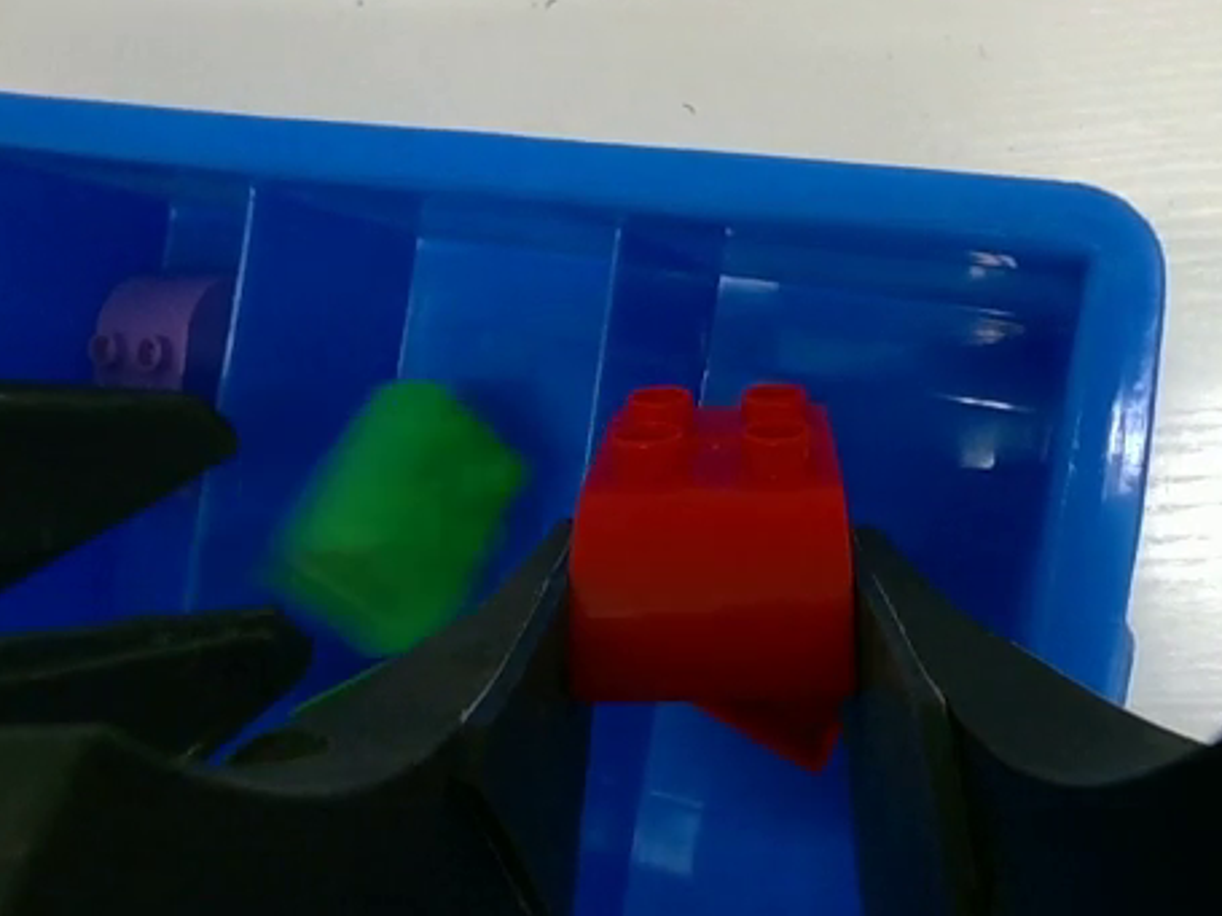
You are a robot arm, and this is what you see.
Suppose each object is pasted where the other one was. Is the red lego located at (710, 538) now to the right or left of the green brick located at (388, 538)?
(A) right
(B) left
B
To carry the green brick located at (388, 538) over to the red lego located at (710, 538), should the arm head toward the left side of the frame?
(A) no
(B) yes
A
